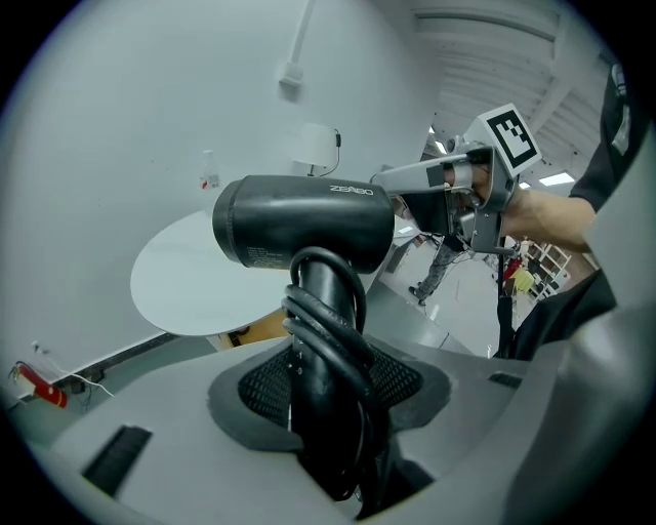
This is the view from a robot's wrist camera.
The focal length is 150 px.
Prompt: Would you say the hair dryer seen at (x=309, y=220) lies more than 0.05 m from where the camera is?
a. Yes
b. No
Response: a. Yes

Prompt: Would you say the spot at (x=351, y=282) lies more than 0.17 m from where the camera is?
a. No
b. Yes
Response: a. No

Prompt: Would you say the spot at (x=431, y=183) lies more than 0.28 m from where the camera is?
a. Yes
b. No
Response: b. No

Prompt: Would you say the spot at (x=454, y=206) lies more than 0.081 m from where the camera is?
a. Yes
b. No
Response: a. Yes

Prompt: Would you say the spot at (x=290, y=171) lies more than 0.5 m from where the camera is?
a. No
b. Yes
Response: b. Yes

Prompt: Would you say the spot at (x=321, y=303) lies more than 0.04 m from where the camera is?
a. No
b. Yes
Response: b. Yes

